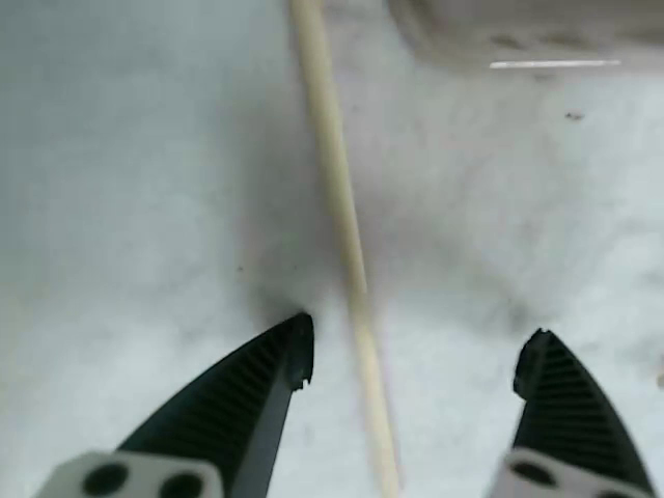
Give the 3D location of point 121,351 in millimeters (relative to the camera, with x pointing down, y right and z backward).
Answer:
(30, -57, -132)

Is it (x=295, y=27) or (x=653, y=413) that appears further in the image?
(x=653, y=413)

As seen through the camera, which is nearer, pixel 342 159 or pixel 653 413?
pixel 342 159

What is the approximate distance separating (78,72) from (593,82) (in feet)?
0.38

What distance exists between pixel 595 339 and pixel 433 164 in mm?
79

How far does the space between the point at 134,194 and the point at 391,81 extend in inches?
2.60

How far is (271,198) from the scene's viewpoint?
117 millimetres

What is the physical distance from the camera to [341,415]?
150 mm

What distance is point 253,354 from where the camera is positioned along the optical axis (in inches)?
4.21

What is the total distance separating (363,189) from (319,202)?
1.2 cm

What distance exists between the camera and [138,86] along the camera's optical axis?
0.10 m

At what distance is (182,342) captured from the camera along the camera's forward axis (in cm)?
13.3

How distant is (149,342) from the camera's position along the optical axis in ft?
0.43

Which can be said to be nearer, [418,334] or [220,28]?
[220,28]

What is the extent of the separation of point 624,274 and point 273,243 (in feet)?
0.33

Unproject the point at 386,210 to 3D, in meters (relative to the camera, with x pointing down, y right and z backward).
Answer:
(-0.008, 0.016, -0.121)

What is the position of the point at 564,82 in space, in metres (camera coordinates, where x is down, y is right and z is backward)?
(-0.038, 0.057, -0.112)

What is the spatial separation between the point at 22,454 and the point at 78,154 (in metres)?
0.10

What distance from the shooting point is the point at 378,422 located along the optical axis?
0.15m

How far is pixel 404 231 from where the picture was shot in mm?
124

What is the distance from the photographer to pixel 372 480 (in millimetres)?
163
